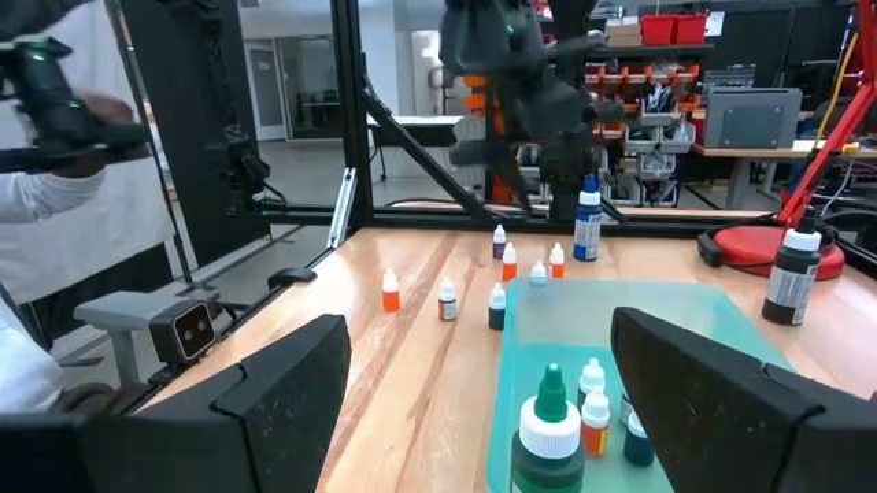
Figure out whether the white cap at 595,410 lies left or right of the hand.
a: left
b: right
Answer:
b
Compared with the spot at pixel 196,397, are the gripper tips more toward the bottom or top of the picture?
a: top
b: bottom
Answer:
a
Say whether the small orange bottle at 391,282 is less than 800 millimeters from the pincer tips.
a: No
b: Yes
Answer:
b
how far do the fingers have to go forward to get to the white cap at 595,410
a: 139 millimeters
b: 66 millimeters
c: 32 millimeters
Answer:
a
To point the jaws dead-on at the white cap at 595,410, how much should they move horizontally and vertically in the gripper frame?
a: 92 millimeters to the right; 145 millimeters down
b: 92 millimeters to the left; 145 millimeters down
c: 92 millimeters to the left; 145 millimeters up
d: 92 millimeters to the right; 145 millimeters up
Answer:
a
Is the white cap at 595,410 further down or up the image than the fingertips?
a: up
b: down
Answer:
b
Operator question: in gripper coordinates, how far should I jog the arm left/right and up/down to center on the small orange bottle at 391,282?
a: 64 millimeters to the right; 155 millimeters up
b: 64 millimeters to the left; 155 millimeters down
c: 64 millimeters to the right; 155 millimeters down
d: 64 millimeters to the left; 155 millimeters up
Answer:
b
